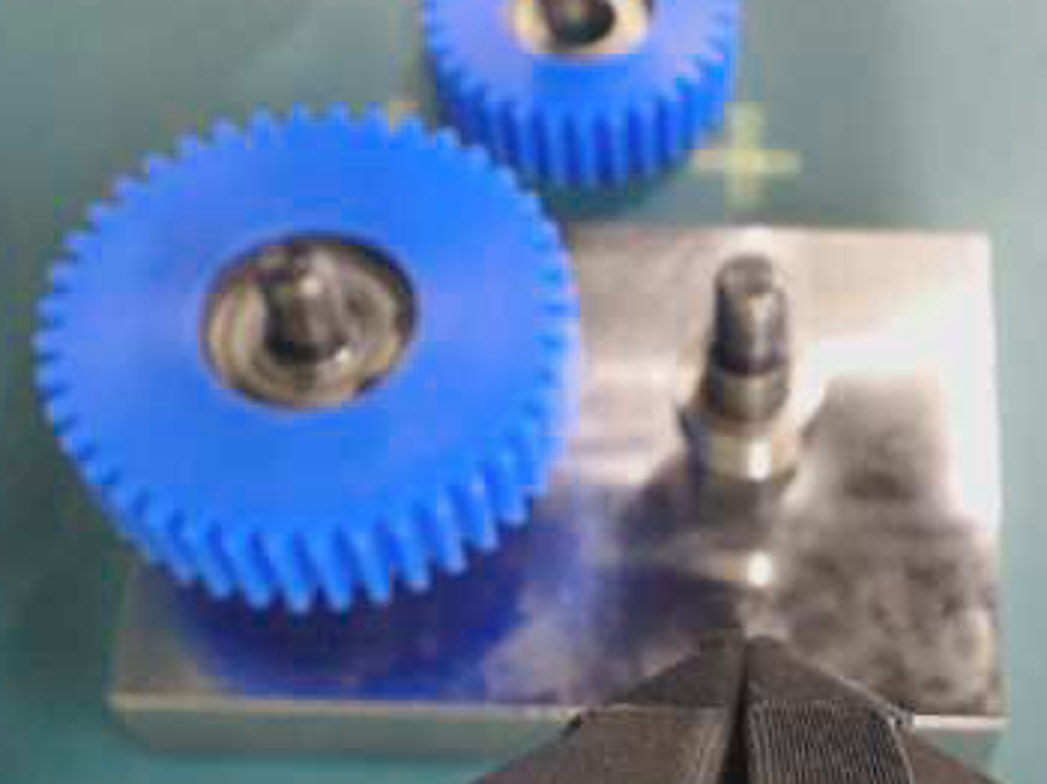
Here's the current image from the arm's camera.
* **width of the larger blue gear at pixel (312, 360) in scene:** 7.9 cm
* **point-to-point distance the larger blue gear at pixel (312, 360)–the bare shaft at pixel (746, 327):** 6.5 cm
